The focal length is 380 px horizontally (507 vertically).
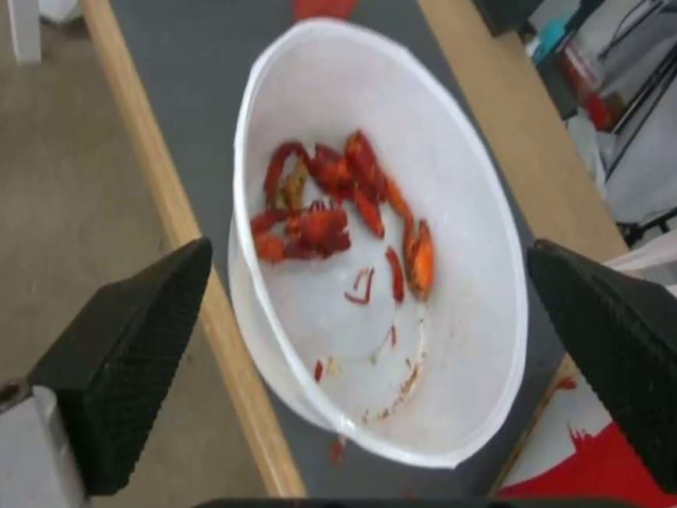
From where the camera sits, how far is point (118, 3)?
0.30m

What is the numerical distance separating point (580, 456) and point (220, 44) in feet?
1.22

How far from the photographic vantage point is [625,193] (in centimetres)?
254.4

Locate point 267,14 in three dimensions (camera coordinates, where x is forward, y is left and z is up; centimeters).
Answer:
(38.0, 7.2, 18.2)

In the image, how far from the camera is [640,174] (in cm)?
246.7

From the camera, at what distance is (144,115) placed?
0.28m

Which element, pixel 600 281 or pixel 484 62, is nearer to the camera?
pixel 600 281

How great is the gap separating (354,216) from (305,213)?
58 millimetres

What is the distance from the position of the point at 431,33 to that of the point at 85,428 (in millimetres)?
556

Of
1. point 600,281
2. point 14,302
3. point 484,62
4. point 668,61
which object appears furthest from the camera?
point 668,61

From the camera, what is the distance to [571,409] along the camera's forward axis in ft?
0.98

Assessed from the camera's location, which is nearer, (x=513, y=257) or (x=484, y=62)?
(x=513, y=257)

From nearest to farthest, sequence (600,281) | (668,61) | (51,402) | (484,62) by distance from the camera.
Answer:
(51,402)
(600,281)
(484,62)
(668,61)

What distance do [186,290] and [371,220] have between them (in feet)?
0.83

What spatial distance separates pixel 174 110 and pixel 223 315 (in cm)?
13.1

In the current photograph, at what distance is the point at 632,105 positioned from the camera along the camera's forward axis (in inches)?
81.80

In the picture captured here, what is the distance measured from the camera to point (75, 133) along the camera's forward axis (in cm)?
100.6

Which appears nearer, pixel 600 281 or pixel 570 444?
pixel 600 281

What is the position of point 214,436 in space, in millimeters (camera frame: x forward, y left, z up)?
(965, 317, -350)

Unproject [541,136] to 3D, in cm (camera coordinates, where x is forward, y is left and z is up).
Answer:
(61.7, -33.2, 14.4)

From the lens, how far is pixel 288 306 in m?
0.29

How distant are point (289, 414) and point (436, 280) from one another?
0.17 meters

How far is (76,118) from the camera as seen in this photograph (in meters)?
1.02
